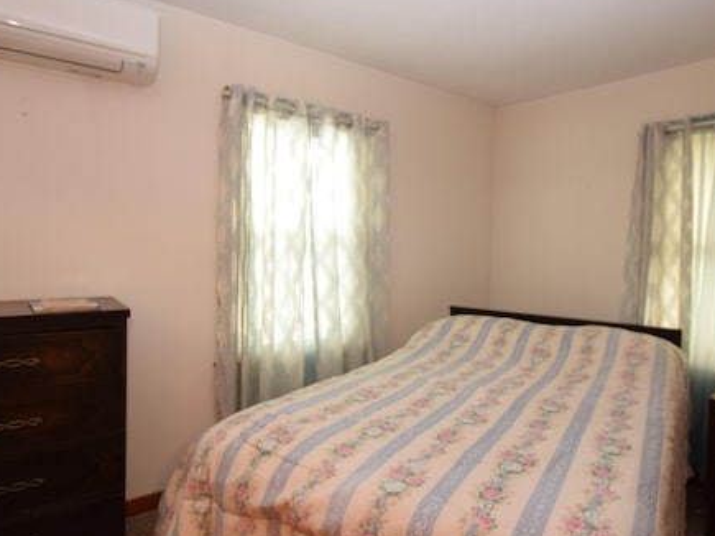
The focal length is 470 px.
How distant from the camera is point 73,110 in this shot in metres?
2.14

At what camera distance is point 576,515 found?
1.09 m

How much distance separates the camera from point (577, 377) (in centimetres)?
213

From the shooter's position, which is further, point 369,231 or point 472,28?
point 369,231

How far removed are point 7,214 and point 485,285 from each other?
286 cm

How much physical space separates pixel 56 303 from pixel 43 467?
582mm

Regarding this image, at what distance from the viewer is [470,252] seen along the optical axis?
3.49m

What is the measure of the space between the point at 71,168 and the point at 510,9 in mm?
2026

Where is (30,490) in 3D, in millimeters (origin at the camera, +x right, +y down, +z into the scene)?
(-1109, 766, 1834)

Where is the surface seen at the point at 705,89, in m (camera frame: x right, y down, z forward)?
(1.97, -1.01, 2.36)

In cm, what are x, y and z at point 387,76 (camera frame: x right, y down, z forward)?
(20, -123, 296)

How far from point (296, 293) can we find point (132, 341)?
77 cm

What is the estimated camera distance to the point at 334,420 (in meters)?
1.71

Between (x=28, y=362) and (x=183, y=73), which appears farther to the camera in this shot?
(x=183, y=73)

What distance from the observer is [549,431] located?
1573 millimetres

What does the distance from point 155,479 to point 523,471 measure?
1.86m

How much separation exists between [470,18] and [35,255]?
2.15 metres

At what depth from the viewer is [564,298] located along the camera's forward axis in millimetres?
3103

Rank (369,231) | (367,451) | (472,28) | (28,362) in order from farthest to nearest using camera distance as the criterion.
(369,231)
(472,28)
(28,362)
(367,451)

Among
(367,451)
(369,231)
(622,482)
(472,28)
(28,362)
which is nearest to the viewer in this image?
(622,482)

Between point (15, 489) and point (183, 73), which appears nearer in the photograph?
point (15, 489)

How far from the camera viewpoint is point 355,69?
2.82 meters

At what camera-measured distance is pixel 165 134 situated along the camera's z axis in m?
2.32
